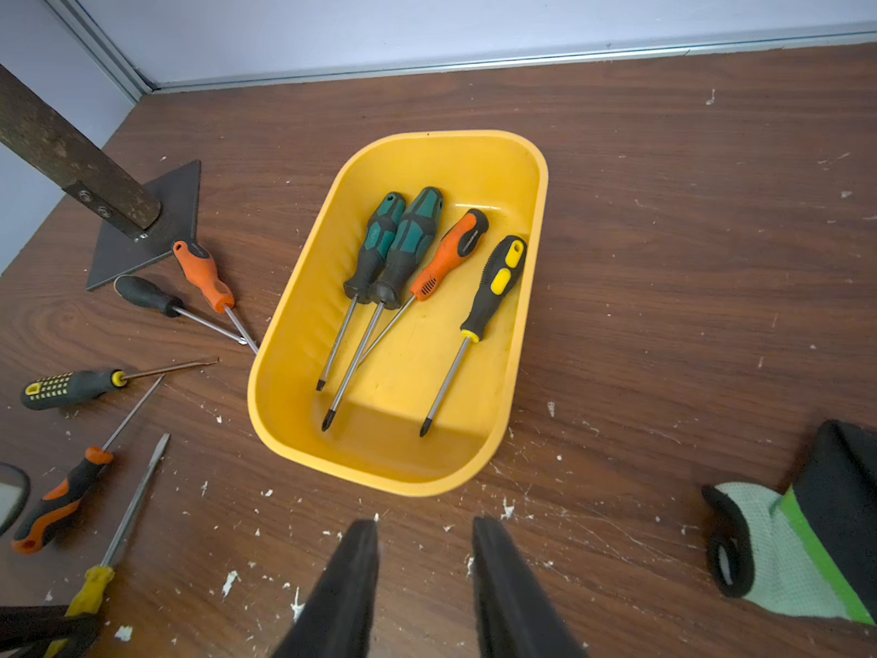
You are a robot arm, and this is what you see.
Are the gripper fingertips closer than 0.69m to the yellow-handled screwdriver at (86, 604)? Yes or no? -> yes
Relative to the gripper's current aim, how far over and up or down is the thin screwdriver at (502, 270), in meters? -> right by 0.063m; up by 0.003m
What advance is still needed to bring the fingertips level with the thin screwdriver at (502, 270), in meters? -> roughly 0.204m
distance left right from fingers to the orange-and-black screwdriver at (49, 517), in meters? -> left by 0.293m
